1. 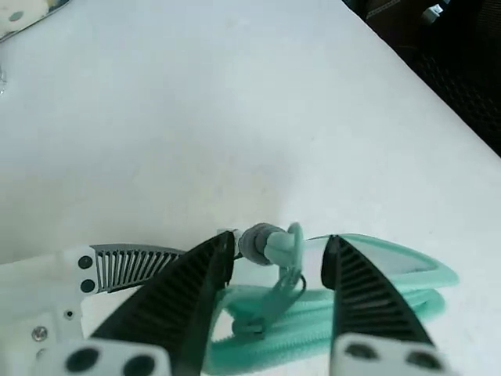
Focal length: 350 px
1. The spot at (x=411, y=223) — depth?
39.4 cm
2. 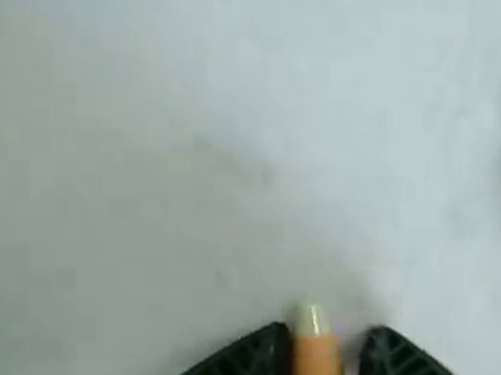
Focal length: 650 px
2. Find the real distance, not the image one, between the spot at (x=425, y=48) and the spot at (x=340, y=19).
1.7 cm
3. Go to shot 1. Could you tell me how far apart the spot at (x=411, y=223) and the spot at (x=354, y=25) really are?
28.7 cm
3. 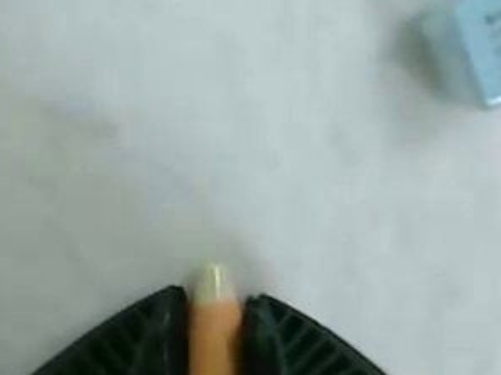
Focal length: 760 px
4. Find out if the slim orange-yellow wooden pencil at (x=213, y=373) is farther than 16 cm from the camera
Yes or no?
no
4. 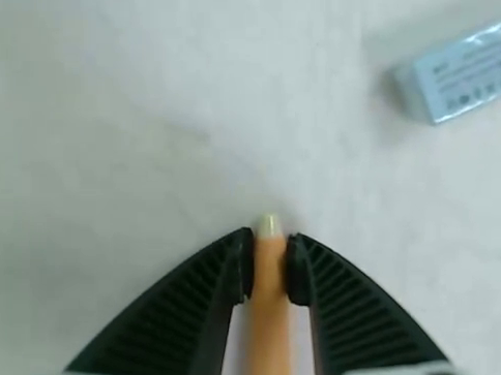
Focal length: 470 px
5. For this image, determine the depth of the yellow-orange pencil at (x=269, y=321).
13.2 cm
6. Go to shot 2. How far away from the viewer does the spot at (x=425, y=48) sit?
12.2 cm
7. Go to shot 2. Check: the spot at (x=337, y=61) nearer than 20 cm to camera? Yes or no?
yes
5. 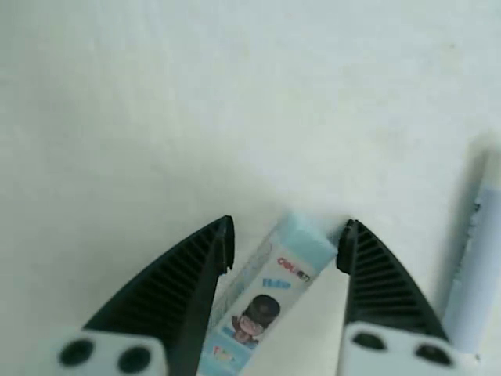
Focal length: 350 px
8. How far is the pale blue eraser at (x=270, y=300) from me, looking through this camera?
13.3 cm
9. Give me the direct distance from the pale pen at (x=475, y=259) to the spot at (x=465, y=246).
0.7 cm
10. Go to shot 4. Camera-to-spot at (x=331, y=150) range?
12.7 cm
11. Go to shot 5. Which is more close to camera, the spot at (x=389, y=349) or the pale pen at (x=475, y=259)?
the spot at (x=389, y=349)
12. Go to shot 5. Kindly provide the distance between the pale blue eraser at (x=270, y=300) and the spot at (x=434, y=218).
7.0 cm
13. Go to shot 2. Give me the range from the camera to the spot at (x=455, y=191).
12.4 cm
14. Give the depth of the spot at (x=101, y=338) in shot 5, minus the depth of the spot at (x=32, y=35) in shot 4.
-5.0 cm
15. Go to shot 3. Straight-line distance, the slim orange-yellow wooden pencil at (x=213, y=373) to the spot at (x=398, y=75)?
5.8 cm
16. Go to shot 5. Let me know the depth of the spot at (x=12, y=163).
13.5 cm
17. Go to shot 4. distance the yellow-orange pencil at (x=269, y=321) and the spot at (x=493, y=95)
8.3 cm
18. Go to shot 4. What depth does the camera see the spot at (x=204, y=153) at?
13.0 cm
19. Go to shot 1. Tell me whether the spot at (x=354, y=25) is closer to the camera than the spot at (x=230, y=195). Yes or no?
no
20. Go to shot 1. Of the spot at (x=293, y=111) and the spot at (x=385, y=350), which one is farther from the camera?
the spot at (x=293, y=111)
